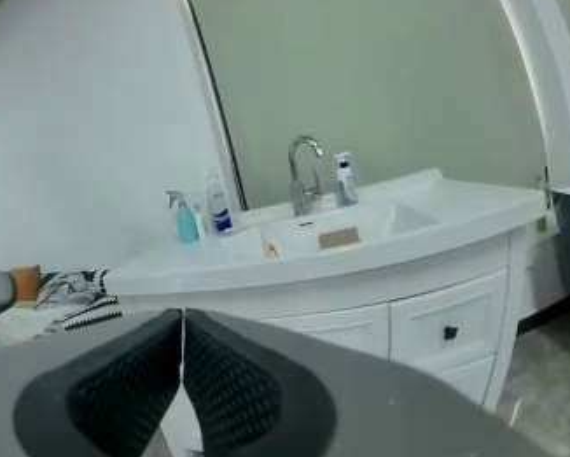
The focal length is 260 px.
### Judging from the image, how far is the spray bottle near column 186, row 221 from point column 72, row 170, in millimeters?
722 mm

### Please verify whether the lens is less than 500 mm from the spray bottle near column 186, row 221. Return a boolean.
False

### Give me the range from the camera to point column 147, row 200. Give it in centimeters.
102.5 cm

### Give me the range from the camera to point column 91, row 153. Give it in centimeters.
97.4 cm

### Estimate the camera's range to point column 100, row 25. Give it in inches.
32.6 in

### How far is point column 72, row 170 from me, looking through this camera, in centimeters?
99.3 cm

